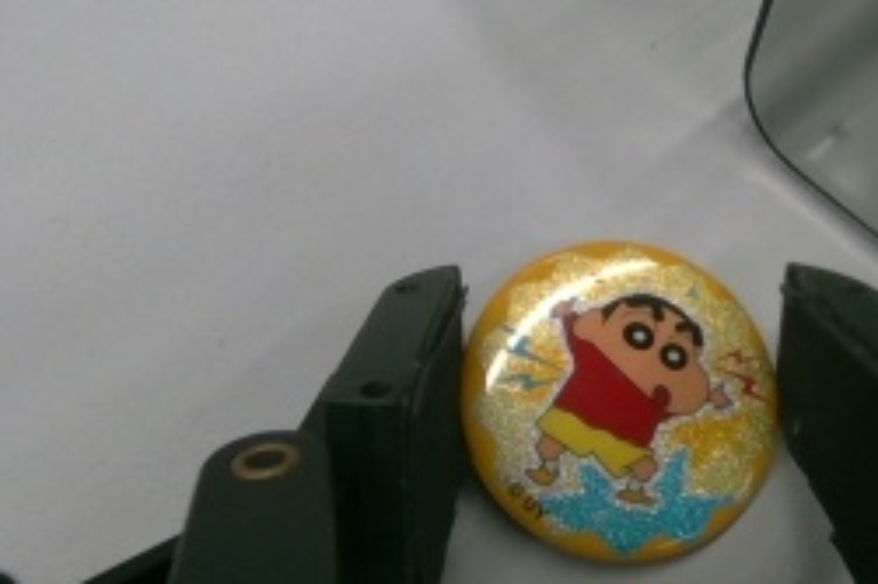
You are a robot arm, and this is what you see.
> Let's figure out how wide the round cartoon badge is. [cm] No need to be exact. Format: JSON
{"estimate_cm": 4}
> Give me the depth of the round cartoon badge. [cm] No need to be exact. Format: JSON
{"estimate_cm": 9}
